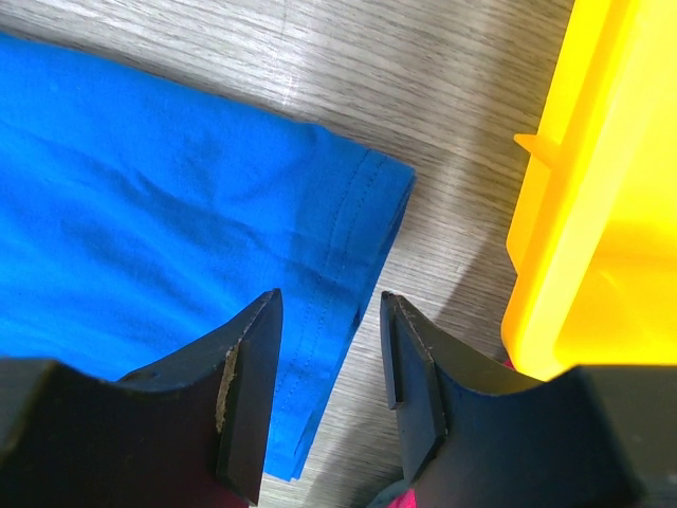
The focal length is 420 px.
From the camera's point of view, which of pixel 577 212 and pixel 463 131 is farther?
pixel 463 131

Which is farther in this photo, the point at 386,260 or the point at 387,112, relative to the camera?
the point at 386,260

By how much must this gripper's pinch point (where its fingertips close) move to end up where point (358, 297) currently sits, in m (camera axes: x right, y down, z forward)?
(0.010, 0.000, 0.020)

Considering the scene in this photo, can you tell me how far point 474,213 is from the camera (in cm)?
16.3

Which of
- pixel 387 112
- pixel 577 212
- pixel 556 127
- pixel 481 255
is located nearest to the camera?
pixel 577 212

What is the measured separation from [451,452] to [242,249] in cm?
11.5

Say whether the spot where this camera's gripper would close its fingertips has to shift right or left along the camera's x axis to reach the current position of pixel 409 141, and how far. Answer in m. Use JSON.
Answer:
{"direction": "right", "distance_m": 0.028}

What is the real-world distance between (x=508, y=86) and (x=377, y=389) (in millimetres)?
151

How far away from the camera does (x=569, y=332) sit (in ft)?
0.416

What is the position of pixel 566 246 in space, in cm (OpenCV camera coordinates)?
(5.4, -0.2, 9.9)

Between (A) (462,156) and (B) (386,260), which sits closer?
(A) (462,156)

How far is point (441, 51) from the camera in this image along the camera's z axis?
0.136 m

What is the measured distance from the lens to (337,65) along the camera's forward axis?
14.0 cm

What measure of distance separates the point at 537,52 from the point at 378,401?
0.561ft

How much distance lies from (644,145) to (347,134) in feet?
0.344

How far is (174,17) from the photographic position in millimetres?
135

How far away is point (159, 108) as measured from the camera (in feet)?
0.461

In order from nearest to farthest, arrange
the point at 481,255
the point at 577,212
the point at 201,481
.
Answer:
the point at 201,481 < the point at 577,212 < the point at 481,255

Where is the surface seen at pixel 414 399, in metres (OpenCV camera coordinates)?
(0.018, 0.034, 0.098)

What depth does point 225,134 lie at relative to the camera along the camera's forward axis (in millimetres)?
145

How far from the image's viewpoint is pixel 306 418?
202 millimetres

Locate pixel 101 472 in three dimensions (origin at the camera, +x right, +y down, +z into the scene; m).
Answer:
(-0.026, 0.024, 0.045)

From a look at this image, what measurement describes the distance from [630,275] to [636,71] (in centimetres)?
10.4

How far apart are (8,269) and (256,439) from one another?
0.138 metres

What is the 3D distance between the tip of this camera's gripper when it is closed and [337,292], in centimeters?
1.9

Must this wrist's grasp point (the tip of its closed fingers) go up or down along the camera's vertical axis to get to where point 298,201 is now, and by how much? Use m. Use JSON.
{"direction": "up", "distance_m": 0.037}

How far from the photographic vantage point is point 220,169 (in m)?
0.150
